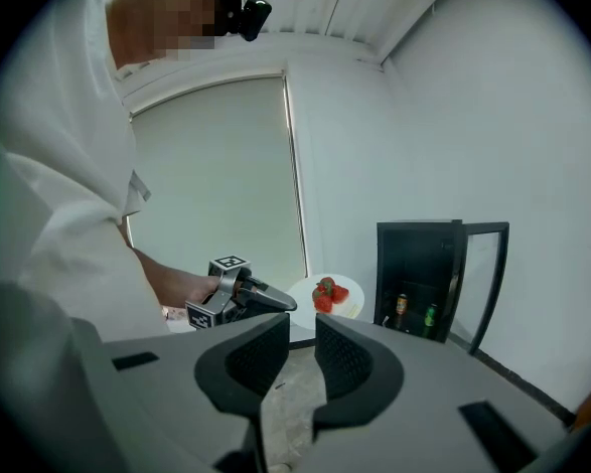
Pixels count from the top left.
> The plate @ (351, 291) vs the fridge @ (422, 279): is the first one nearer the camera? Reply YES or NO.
YES.
